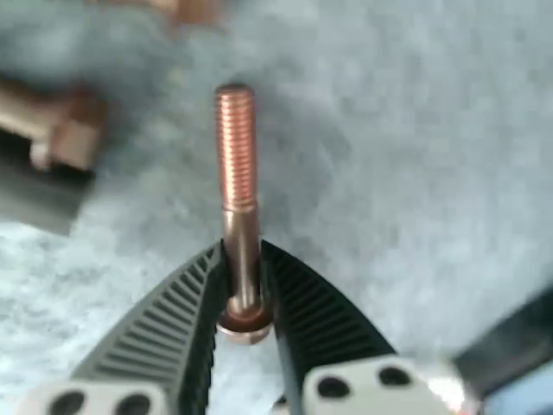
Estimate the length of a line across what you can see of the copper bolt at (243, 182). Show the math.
True span ≈ 7.7 cm
Edges: (242, 85), (245, 342)
Apparent span = √((245 - 242)² + (342 - 85)²) = 257 px
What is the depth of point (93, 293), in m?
0.139
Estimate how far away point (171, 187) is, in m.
0.113
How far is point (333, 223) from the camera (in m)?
0.127
